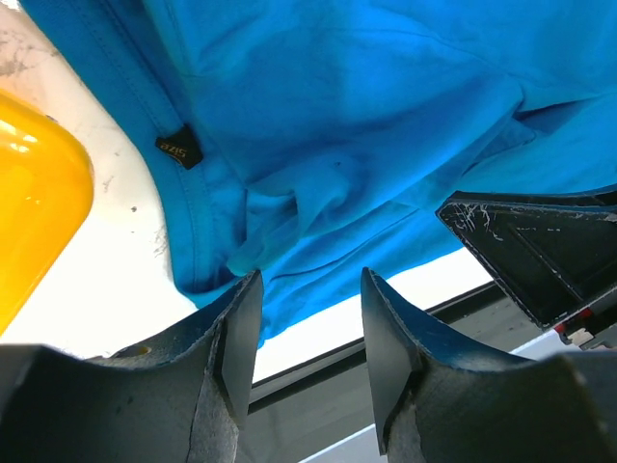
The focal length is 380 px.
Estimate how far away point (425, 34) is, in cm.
17.7
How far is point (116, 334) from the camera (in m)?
0.209
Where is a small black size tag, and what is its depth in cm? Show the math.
Pixel: (180, 145)
Endpoints: (172, 135), (189, 168)
Apparent span = √((189 - 172)² + (168 - 135)²) = 37 px
Physical span ≈ 1.5 cm
Distance = focal length × physical span / apparent span = 380 × 1.5 / 37 = 15.4 cm
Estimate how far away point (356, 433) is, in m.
0.406
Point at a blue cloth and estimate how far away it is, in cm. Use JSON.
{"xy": [341, 115], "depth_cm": 18.8}
